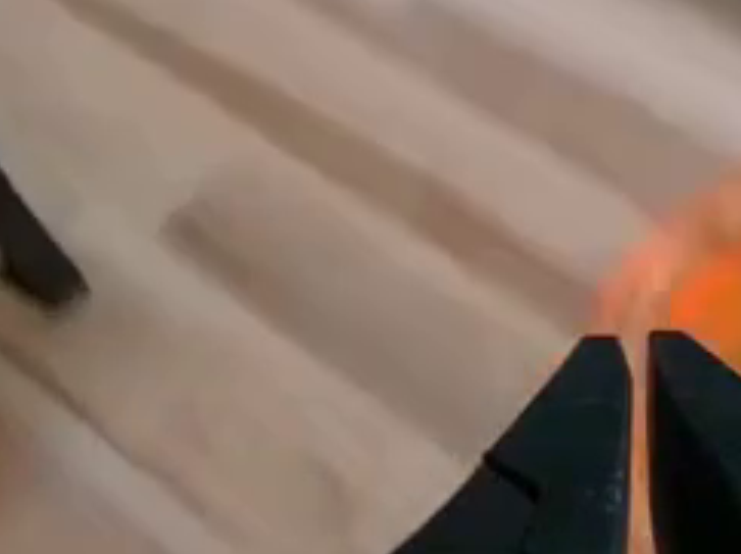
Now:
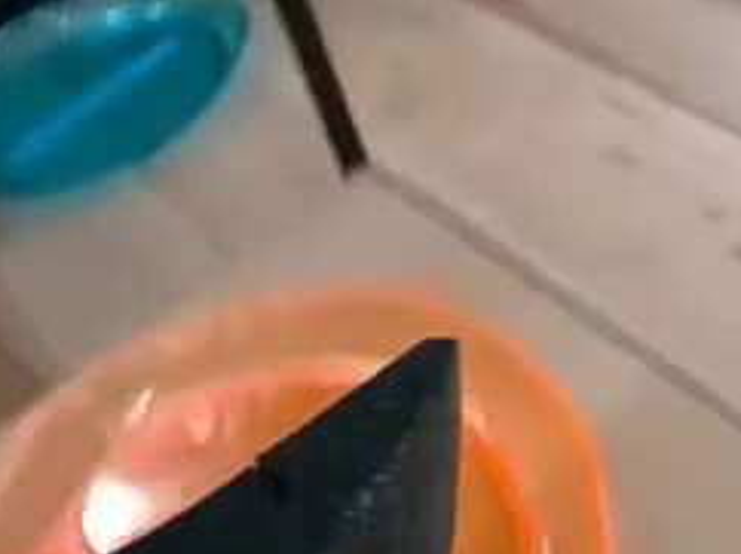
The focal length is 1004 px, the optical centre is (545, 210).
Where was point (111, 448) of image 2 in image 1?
out of view
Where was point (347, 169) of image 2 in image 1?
out of view
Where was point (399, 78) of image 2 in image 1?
out of view
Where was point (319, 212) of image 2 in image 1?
out of view
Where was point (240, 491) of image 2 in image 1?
on the gripper
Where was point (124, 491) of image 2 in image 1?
out of view
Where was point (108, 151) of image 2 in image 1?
out of view
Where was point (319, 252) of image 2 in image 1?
out of view
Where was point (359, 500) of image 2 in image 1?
on the gripper
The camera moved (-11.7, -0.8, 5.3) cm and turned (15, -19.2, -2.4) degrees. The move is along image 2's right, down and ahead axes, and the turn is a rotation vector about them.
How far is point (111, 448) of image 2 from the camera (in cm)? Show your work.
Same point in image 1: out of view, so can't triangulate
Depth ≈ 24.6 cm
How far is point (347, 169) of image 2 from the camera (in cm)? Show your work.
Same point in image 1: out of view, so can't triangulate
Depth ≈ 31.1 cm
